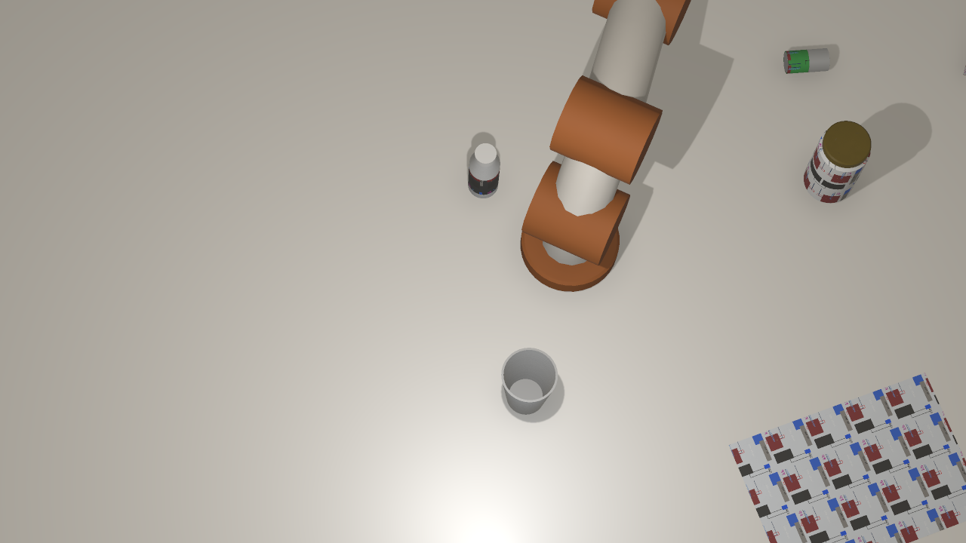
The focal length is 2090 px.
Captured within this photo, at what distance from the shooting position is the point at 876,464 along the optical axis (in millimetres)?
2861

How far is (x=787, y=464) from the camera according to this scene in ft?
9.38

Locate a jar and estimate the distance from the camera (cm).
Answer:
[838,161], 284.3 cm

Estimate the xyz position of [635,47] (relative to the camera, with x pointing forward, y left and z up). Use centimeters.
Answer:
(273.8, -20.0, 29.3)

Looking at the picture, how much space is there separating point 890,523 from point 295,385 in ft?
2.73

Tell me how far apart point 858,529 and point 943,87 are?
0.67m

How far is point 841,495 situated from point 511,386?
0.47m

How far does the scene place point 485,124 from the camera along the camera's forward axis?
300.4 centimetres

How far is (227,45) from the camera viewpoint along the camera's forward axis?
3.03m

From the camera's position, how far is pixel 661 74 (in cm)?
303.7

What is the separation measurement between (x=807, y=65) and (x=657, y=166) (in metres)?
0.27

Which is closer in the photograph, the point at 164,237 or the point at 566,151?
the point at 566,151

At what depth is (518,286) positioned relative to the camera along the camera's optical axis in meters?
2.93

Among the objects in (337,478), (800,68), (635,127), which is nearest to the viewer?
(635,127)

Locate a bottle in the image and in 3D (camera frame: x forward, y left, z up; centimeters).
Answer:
(484,171), at (288.0, -0.2, 13.8)

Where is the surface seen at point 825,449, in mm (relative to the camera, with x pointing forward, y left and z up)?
(2866, -469, -243)

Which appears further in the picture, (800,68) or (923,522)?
(800,68)

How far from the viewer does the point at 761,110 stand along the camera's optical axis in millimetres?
3024

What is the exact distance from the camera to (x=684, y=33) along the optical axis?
3.06m
